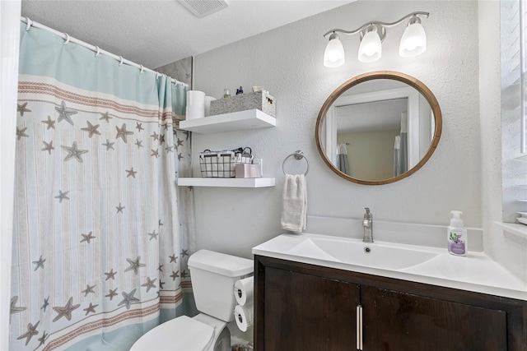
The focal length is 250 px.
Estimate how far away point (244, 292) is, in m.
1.322
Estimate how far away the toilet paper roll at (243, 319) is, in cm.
133.9
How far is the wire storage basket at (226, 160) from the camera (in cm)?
160.2
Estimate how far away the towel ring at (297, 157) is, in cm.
151.0
